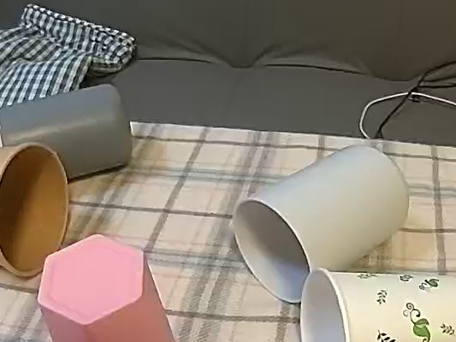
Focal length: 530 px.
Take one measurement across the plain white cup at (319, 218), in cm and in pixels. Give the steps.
True size ≈ 12.0 cm
Opposite edges: (247, 266), (398, 167)
Size in the image = √((398 − 247)² + (266 − 167)²) = 181 px
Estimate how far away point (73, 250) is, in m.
0.232
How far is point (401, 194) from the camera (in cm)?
34.0
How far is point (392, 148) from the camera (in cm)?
46.6
